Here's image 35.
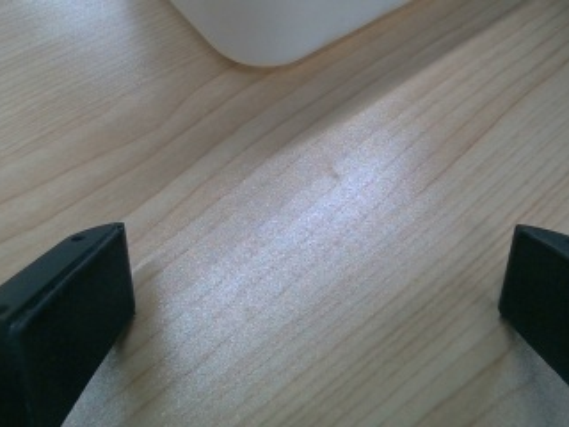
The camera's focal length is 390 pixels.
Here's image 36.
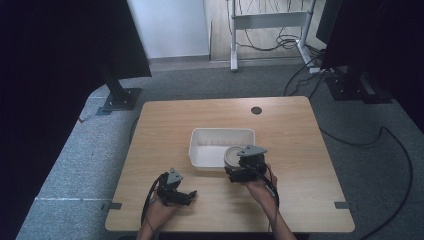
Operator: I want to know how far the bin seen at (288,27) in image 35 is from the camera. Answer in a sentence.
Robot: The camera is 11.8 cm from the bin seen at (288,27) in image 35.
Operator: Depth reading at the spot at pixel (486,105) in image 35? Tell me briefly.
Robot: Close to 12.9 cm.
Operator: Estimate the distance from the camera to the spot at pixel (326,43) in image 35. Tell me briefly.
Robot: I'd say 13.3 cm.
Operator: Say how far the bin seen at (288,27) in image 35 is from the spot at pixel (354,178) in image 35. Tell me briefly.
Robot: Straight line: 5.1 cm.
